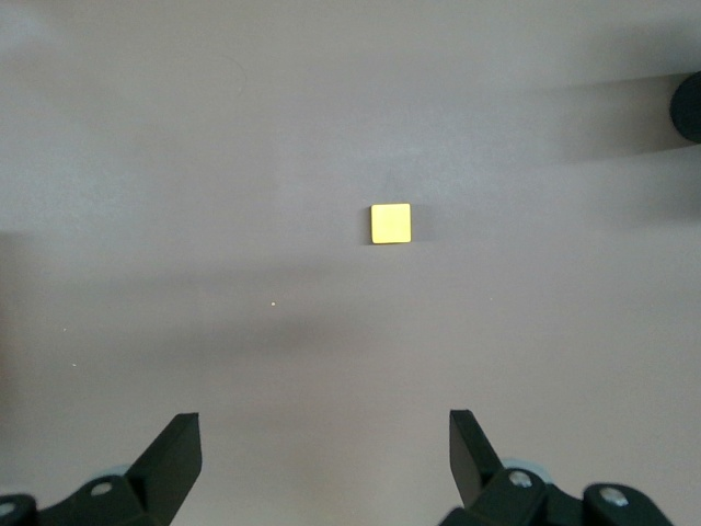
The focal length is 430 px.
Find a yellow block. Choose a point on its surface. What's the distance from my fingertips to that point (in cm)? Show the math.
Where the fingertips would meet: at (325, 419), depth ≈ 16.4 cm
Yellow block: at (390, 219), depth ≈ 55.6 cm
Ahead = object depth - fingertip depth = 55.6 - 16.4 = 39.2 cm
Right of the fingertips ≈ 5.9 cm
Down from the fingertips ≈ -11.9 cm
Total distance = √(ahead² + right² + down²) = √(39.2² + 5.9² + (-11.9)²) = 41.4 cm
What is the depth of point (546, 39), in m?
0.553
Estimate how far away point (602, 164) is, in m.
0.573
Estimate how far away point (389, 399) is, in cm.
62.6
